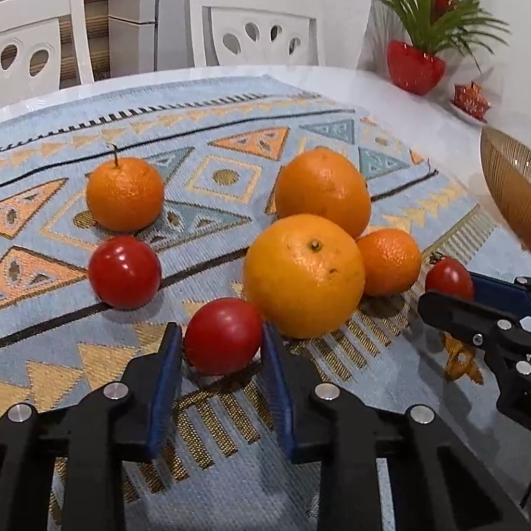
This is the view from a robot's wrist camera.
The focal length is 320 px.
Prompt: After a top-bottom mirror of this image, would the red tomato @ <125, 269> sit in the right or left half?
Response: left

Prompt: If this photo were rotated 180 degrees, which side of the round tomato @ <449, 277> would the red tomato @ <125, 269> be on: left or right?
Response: right

